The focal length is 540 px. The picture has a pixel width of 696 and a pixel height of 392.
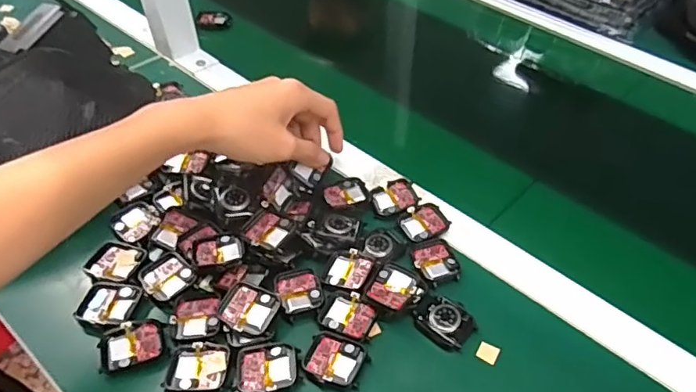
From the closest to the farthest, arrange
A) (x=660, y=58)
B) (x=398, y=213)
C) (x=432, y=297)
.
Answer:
(x=432, y=297)
(x=398, y=213)
(x=660, y=58)

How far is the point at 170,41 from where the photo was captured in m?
0.701

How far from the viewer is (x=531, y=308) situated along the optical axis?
0.435 metres

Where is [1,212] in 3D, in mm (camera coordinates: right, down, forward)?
(-202, 11, 349)

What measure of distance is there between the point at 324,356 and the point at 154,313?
0.482 feet

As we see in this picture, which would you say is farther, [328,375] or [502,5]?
[502,5]

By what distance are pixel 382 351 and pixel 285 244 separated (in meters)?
0.127

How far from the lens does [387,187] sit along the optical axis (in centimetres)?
53.2

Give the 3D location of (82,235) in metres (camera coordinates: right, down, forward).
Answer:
(-0.231, 0.036, 0.512)

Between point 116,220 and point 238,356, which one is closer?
point 238,356

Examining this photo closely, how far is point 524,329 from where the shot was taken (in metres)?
0.420

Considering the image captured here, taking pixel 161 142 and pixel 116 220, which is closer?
pixel 161 142

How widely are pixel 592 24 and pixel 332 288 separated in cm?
60.5

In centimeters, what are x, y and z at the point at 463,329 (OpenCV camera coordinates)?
(9.3, 10.7, 41.9)

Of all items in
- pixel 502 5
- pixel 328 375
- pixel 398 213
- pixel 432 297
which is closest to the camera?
pixel 328 375

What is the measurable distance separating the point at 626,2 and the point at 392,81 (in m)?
0.496

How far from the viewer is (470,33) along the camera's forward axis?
94.8 cm

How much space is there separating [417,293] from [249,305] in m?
0.136

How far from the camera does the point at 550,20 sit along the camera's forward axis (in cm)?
83.3

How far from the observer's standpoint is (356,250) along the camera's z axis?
0.472m

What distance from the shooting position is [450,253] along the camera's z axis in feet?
1.555

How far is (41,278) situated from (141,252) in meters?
0.084

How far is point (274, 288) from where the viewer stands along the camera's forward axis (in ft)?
1.489
